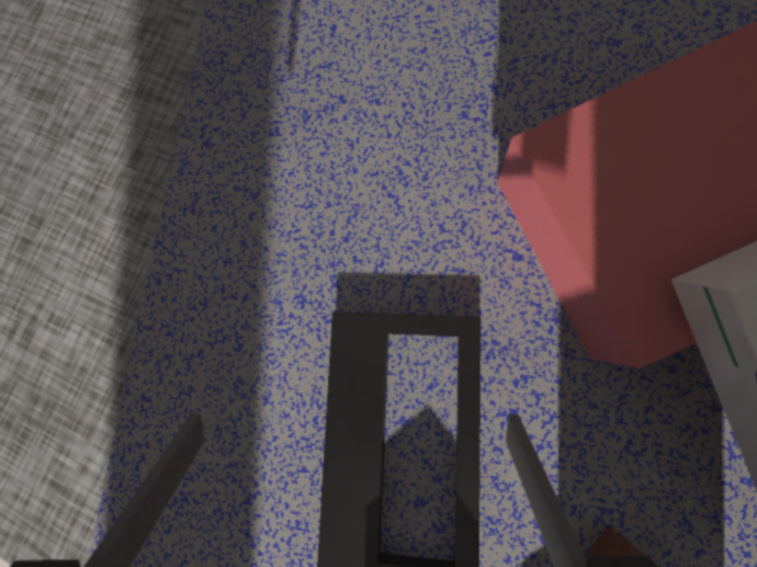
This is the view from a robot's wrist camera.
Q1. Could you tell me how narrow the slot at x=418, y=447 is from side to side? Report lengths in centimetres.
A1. 4 cm

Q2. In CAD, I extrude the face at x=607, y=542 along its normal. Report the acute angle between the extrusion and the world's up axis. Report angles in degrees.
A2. 90°

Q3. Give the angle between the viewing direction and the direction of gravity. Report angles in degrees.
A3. 12°

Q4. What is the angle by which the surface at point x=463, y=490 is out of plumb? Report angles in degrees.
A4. 90°

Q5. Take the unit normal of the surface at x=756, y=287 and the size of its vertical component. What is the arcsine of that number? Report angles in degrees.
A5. 75°

